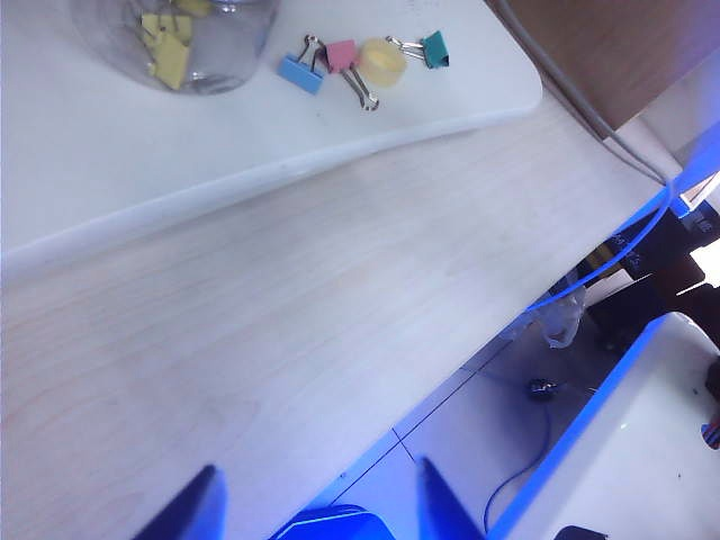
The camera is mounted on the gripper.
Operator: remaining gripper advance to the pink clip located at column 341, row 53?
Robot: about 29.1cm
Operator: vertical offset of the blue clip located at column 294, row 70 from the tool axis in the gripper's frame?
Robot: 3.6cm up
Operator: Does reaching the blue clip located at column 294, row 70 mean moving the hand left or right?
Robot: left
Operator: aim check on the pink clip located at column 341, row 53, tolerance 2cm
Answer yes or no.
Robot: no
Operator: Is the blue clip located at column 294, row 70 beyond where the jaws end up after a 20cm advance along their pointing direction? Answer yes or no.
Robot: yes
